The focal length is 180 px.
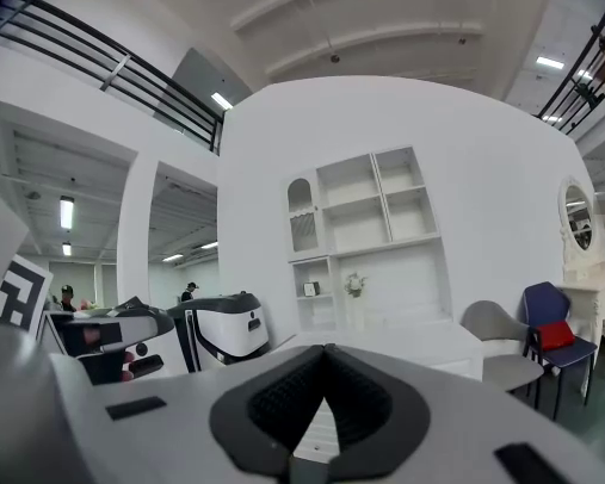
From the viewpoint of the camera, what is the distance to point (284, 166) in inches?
65.96

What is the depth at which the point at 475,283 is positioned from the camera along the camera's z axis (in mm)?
875

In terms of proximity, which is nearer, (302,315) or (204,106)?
(302,315)

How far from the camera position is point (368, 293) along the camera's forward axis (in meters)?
1.193

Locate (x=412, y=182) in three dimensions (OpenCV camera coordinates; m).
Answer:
(0.794, -0.453, 1.163)

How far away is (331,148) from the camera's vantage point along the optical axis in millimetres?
1490

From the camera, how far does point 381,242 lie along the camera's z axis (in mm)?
1207

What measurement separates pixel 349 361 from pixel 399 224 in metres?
1.290

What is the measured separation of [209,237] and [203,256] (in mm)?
959

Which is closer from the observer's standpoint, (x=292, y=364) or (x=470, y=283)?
(x=292, y=364)

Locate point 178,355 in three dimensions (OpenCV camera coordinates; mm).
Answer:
(-602, 516, 681)

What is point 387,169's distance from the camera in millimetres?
1243

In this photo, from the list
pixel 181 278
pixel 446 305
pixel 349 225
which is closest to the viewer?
pixel 446 305

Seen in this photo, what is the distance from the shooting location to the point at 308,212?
121.0 centimetres

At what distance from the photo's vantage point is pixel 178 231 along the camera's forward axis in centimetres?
371.9

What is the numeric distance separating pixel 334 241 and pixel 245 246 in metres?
0.908

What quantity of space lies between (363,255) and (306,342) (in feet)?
2.345

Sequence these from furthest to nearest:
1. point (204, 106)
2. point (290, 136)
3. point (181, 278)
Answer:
point (181, 278), point (204, 106), point (290, 136)

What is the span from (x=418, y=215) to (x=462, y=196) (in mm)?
371

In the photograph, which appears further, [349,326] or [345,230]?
[345,230]

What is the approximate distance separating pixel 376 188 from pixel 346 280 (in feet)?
2.409

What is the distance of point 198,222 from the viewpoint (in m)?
3.453

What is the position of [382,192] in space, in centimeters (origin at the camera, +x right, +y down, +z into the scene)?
(48.3, -31.2, 102.7)
